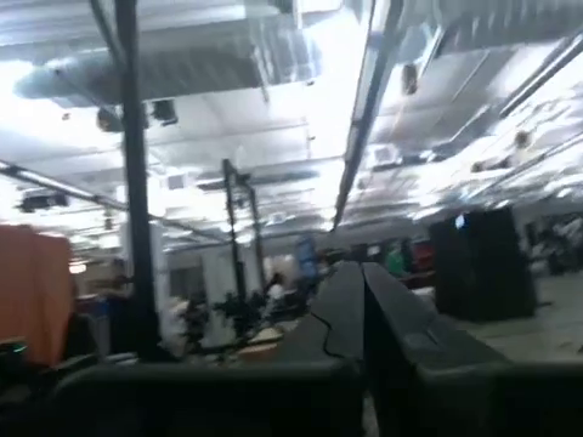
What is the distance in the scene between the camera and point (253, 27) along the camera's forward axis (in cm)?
218.0

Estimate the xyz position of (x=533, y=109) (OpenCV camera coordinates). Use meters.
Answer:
(2.217, -0.996, 3.371)

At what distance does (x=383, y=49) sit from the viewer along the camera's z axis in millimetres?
2338

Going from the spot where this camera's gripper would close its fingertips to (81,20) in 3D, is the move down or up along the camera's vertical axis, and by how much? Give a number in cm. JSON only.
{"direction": "up", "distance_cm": 105.3}

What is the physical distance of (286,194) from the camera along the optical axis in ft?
13.96

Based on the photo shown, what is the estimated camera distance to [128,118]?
90.7 cm

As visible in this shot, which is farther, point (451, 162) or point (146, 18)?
point (451, 162)

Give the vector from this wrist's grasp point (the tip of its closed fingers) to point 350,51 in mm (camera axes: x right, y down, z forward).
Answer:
(336, -1024, 2224)

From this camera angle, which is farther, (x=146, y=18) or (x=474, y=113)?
(x=474, y=113)

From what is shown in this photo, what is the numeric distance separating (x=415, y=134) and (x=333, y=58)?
1610 millimetres

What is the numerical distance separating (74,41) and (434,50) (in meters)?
2.06

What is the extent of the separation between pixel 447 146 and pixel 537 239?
1.39 metres

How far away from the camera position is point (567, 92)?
10.478 ft

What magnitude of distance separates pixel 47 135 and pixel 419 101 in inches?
115.00

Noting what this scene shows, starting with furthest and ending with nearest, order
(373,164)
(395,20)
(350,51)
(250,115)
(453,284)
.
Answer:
1. (373,164)
2. (453,284)
3. (250,115)
4. (350,51)
5. (395,20)

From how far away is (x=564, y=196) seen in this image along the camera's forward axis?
3.89 meters

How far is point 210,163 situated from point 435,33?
7.737ft

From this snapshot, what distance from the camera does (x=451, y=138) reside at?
12.466 feet

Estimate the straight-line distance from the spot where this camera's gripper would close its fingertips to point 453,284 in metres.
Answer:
3.89

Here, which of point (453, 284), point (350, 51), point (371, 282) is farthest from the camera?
point (453, 284)

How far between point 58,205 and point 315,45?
306.5 cm

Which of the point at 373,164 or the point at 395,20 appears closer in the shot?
the point at 395,20

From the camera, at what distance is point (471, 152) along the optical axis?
159.09 inches

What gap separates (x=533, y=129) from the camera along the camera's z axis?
361.1 centimetres

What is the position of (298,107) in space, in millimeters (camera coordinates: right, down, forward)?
(60, -890, 3151)

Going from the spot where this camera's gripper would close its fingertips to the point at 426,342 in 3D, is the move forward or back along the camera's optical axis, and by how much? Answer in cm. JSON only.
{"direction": "back", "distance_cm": 4.6}

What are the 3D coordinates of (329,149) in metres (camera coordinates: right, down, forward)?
(0.373, -0.656, 3.740)
